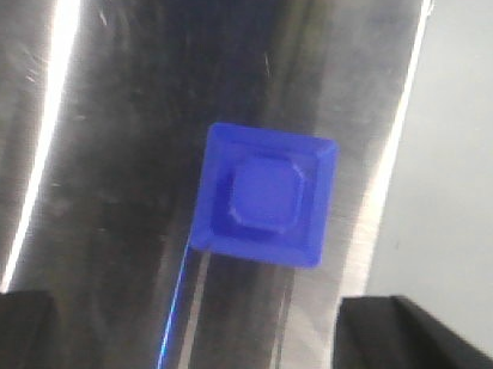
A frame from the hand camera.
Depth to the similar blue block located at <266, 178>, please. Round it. Around 0.19 m
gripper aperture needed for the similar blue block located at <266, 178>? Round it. Around 0.04 m
